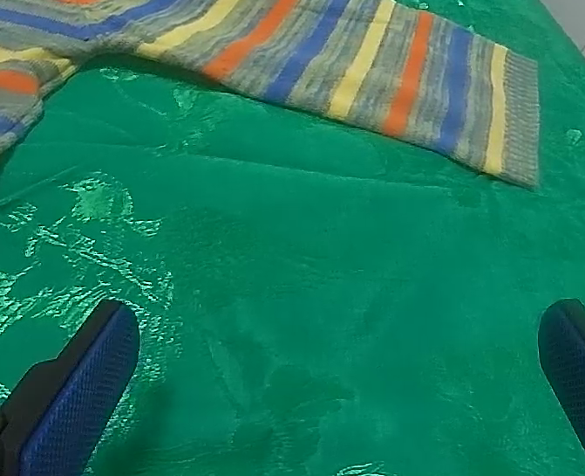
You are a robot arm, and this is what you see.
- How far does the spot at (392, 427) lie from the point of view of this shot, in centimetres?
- 16.8cm
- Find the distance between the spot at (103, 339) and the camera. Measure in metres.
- 0.099m
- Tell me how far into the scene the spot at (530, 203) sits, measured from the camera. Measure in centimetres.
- 24.3cm
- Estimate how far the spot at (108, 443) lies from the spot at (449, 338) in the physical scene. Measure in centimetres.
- 12.3cm
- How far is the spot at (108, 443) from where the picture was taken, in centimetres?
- 14.1cm
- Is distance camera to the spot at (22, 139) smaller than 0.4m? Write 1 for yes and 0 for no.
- 1
